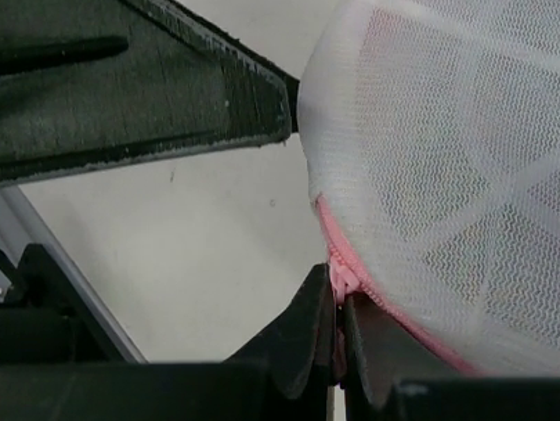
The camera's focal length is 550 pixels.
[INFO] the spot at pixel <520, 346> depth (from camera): 4 inches
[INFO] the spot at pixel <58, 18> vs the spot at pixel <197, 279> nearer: the spot at pixel <58, 18>
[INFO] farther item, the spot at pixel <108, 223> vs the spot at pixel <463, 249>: the spot at pixel <108, 223>
